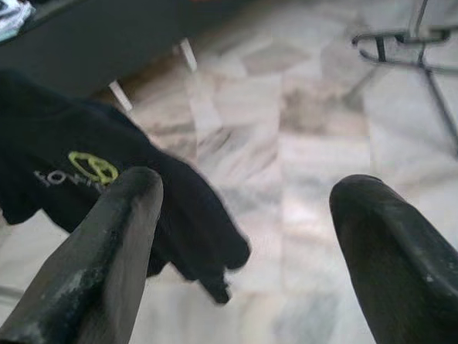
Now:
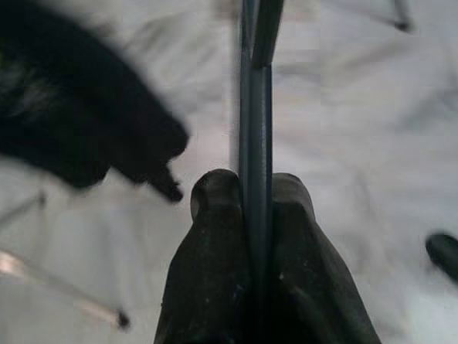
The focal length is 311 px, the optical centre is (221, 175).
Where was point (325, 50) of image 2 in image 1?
[379, 167]
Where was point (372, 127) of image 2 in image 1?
hidden
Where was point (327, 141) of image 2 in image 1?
hidden
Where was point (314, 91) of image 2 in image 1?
hidden
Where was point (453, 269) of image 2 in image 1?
out of view
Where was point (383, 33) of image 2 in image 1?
[438, 157]
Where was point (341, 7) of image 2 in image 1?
[396, 130]
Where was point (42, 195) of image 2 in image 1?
hidden
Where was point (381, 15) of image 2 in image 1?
[435, 141]
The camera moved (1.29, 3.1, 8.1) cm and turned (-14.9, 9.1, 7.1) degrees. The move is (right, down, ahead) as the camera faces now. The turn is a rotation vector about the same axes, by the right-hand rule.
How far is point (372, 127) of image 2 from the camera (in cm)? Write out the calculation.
In image 1: hidden, so can't triangulate
Depth by eye ≈ 77.5 cm
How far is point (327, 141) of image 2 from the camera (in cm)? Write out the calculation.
In image 1: hidden, so can't triangulate
Depth by eye ≈ 78.0 cm
